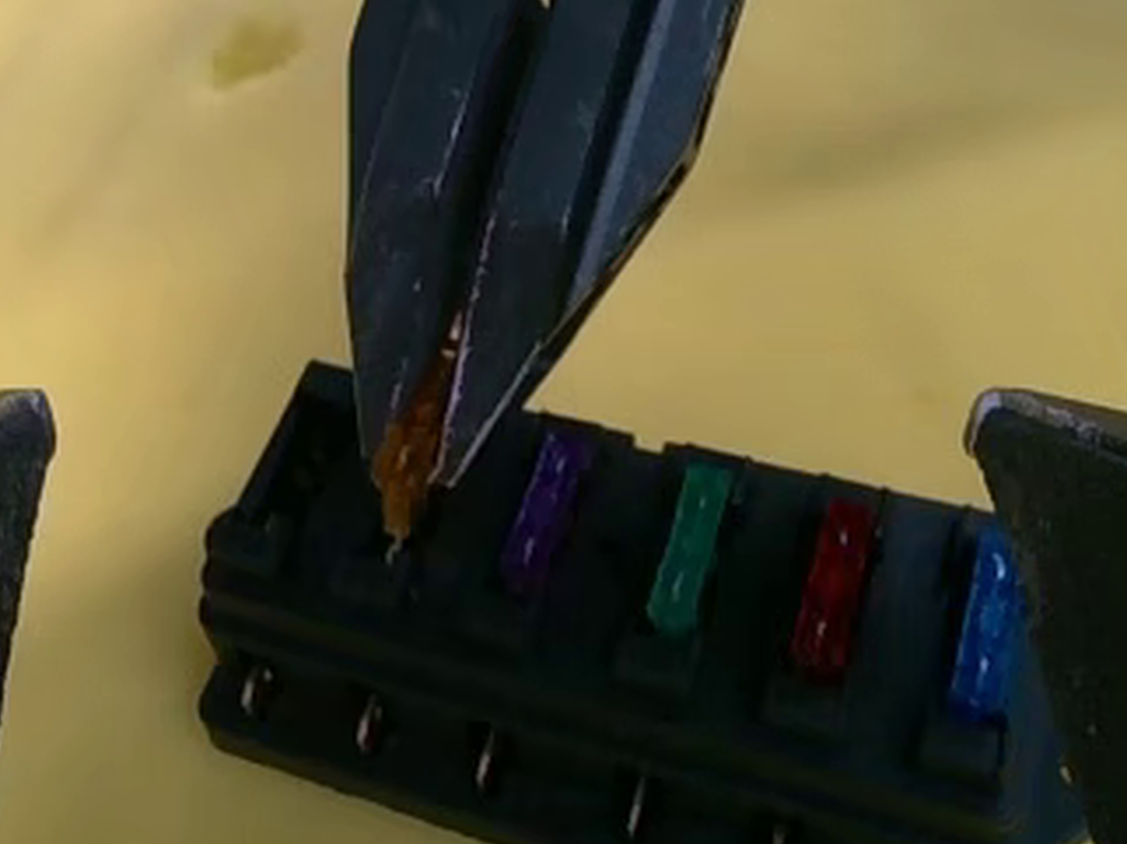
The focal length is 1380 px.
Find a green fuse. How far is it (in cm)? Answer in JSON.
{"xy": [673, 607], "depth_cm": 14.2}
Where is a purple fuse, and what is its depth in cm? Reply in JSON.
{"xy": [547, 502], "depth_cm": 15.0}
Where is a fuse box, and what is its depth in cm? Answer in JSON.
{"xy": [719, 681], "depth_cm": 14.2}
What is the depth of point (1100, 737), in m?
0.085
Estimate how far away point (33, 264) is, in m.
0.234
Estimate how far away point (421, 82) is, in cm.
13.3
